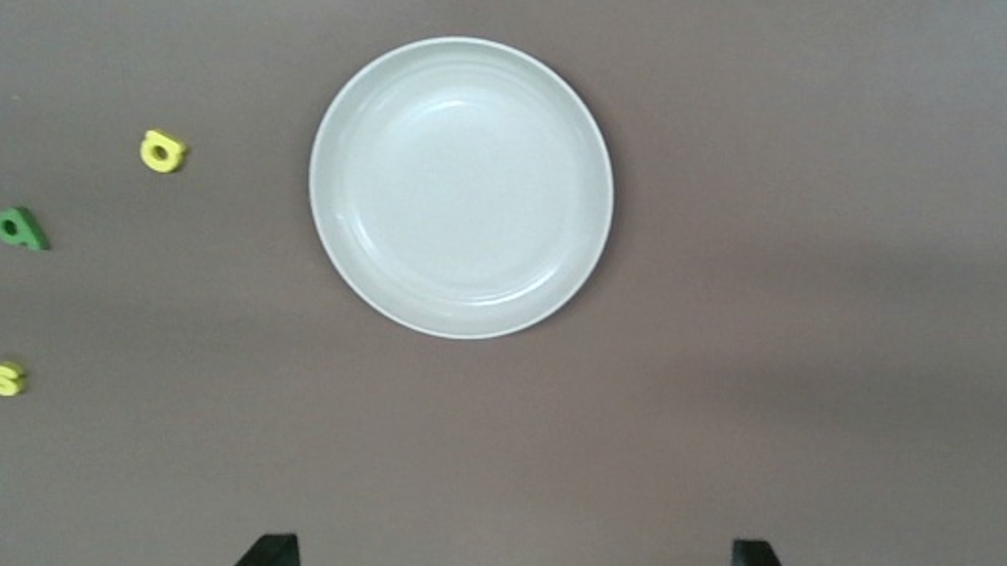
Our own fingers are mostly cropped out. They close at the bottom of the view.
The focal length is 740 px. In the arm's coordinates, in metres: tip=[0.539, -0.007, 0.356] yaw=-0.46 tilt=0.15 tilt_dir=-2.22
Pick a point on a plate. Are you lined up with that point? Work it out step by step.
Plate: pixel (462, 171)
Going straight down, the gripper lands at: (564, 240)
Gap right in the image ~ -0.067 m
Gap up in the image ~ 0.047 m
Image right, in the arm's axes = (cos(yaw), sin(yaw)) = (cos(-0.46), sin(-0.46)) = (0.896, -0.444)
Image up, in the arm's axes = (-sin(yaw), cos(yaw)) = (0.444, 0.896)
Move = gap right * image right + gap up * image up = -0.067 * (0.896, -0.444) + 0.047 * (0.444, 0.896) = (-0.039, 0.072) m
New position = tip + move = (0.539, -0.007) + (-0.039, 0.072) = (0.500, 0.065) m
Distance to move = sqrt((-0.039)**2 + 0.072**2) = 0.082 m
Lined up (within 0.02 m)? 0.082 >= 0.02, so no
